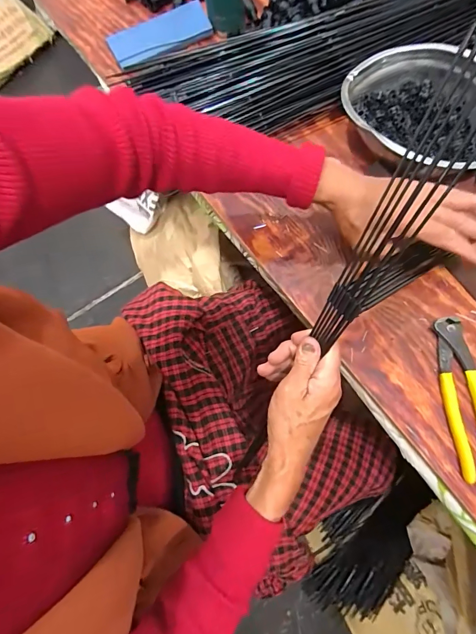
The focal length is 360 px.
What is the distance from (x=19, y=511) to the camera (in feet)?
0.654

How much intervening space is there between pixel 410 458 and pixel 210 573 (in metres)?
0.230

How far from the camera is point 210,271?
77.7 centimetres

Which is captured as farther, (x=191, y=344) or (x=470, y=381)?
(x=191, y=344)

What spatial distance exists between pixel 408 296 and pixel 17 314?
14.81 inches

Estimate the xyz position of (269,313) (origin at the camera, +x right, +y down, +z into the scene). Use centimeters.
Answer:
(5.9, -0.7, 63.6)

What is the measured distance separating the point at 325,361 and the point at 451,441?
0.155 meters

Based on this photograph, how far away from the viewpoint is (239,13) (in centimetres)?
57.4

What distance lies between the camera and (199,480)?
466 millimetres

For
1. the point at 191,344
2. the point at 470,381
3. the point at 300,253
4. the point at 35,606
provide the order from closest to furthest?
1. the point at 35,606
2. the point at 470,381
3. the point at 300,253
4. the point at 191,344

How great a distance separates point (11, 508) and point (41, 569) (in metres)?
0.037

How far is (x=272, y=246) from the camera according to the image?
1.488ft

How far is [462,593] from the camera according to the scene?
0.722 m

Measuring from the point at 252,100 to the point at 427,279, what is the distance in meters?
0.343

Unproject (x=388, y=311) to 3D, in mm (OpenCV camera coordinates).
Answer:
(176, -7, 402)

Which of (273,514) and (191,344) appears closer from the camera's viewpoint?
(273,514)

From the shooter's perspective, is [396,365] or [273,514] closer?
[273,514]

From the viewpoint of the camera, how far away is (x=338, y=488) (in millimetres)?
536

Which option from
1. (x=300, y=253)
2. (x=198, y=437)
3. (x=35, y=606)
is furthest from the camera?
(x=198, y=437)

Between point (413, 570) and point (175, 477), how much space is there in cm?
79.4

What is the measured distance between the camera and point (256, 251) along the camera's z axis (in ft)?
1.494

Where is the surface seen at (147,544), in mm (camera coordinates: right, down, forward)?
(-94, 243, 400)

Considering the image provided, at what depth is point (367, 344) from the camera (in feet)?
1.297
